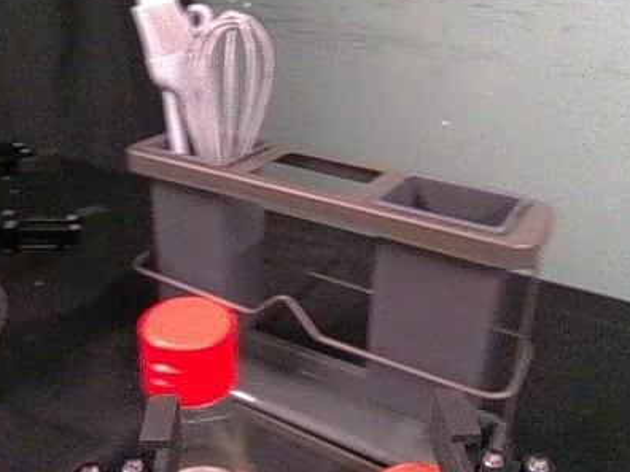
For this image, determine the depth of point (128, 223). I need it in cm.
64.8cm

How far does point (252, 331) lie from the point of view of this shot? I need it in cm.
45.9cm

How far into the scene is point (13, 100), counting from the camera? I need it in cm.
86.2cm

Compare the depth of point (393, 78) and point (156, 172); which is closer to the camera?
point (156, 172)

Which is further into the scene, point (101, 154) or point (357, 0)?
point (101, 154)

